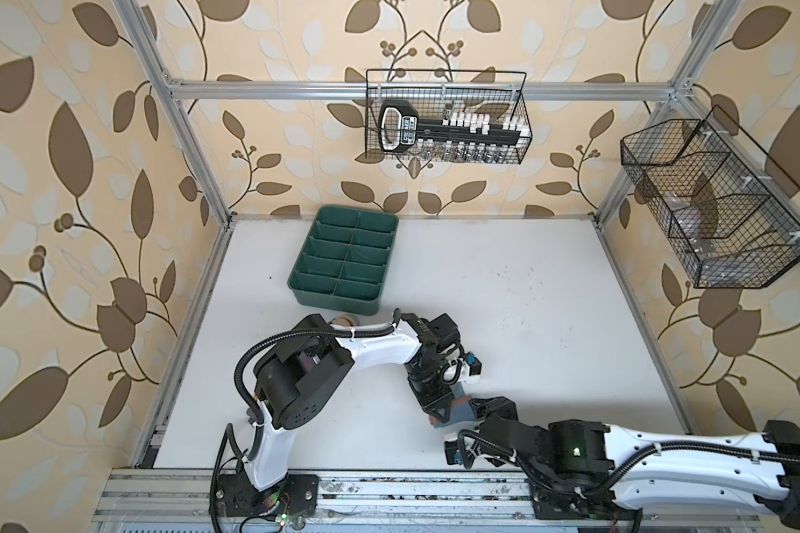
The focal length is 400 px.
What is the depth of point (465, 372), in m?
0.793
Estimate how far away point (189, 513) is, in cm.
73.6
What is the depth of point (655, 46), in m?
0.865
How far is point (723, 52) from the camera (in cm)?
82.2
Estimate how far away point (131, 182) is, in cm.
84.5
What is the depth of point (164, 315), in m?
0.968
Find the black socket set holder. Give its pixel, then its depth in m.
(457, 135), 0.847 m
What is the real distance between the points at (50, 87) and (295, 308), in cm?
63.4
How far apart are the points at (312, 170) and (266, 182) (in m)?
0.141
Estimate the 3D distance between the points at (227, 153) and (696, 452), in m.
1.138
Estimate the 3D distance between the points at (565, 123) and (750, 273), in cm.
52.9
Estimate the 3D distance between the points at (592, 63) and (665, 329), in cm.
66.9
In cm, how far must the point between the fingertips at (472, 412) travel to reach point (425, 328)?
22.4
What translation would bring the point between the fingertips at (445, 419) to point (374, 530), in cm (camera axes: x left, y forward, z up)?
14.4, -11.3, -15.4
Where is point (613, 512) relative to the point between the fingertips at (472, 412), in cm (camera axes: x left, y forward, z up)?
-20.1, -13.9, -11.0
